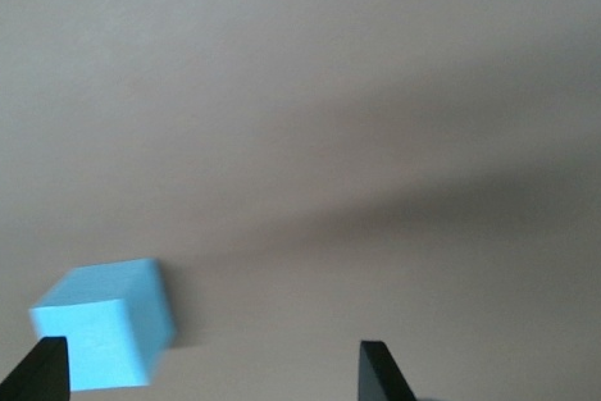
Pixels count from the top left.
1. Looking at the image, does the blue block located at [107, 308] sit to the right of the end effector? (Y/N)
N
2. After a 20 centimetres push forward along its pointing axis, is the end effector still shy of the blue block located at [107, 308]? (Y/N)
N
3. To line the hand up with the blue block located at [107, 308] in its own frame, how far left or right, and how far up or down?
left by 6.9 centimetres / down by 3.1 centimetres
